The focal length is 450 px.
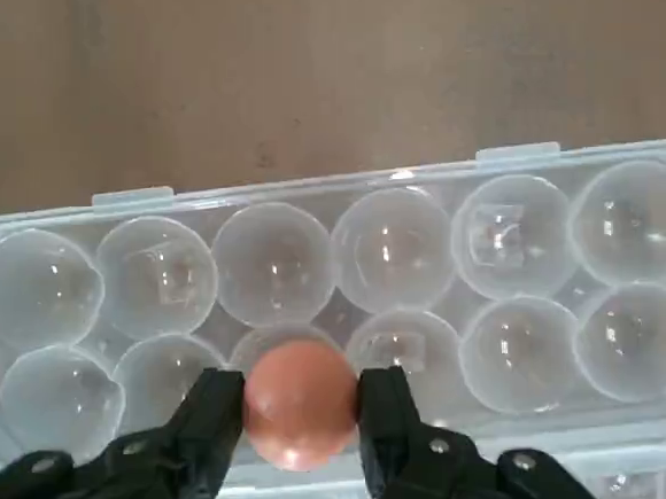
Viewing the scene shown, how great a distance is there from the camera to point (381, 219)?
179mm

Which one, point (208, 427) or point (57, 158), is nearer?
point (208, 427)

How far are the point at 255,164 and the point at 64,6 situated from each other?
0.11 meters

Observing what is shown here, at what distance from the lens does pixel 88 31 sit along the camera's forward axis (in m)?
0.19

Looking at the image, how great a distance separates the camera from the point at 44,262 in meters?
0.18

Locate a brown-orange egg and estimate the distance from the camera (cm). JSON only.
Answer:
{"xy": [301, 402], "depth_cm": 12.3}

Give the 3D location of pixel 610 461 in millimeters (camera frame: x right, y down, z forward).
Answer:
(108, 83, 172)

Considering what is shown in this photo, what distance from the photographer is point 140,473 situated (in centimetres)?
8.8

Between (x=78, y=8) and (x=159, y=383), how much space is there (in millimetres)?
168

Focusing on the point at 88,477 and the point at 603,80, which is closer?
the point at 88,477

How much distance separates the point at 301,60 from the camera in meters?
0.19

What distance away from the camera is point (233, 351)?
0.588 feet

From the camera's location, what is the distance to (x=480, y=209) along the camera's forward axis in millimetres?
177

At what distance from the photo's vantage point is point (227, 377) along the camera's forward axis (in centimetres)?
12.8

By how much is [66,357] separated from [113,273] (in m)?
0.04

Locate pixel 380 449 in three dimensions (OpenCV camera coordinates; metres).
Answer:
(0.011, 0.045, 0.101)

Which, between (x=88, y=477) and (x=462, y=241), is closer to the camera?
(x=88, y=477)

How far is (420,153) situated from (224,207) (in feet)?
0.29
